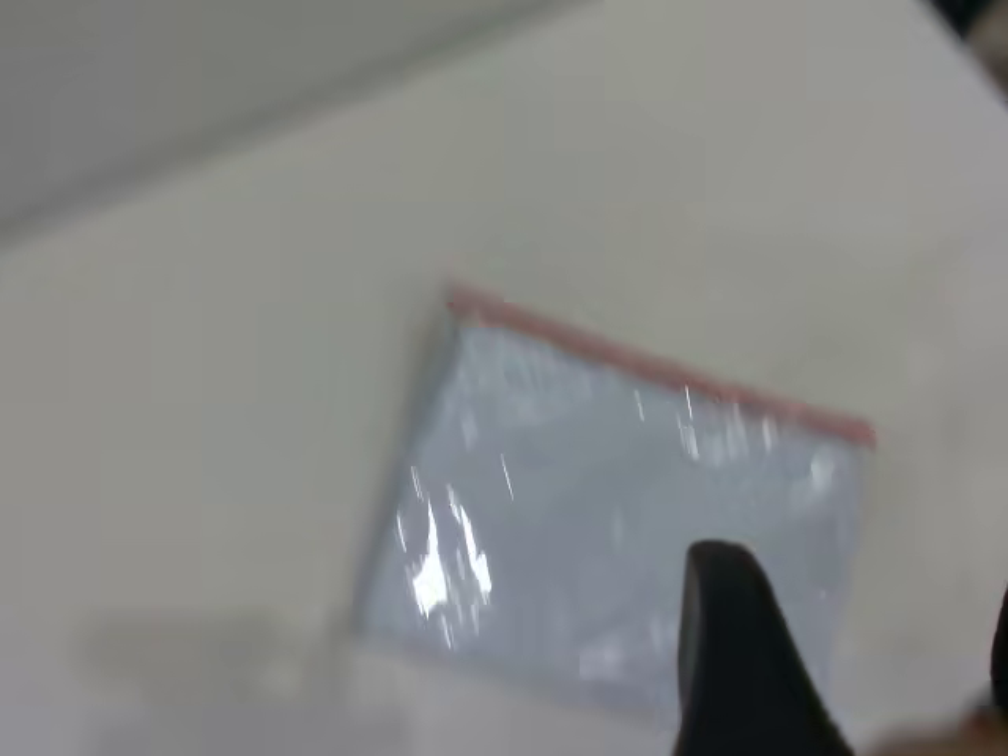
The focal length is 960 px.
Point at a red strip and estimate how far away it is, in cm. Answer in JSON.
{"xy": [466, 303], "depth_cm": 65.1}
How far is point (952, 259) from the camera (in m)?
0.77
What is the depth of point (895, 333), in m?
0.74
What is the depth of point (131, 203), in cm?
60.8
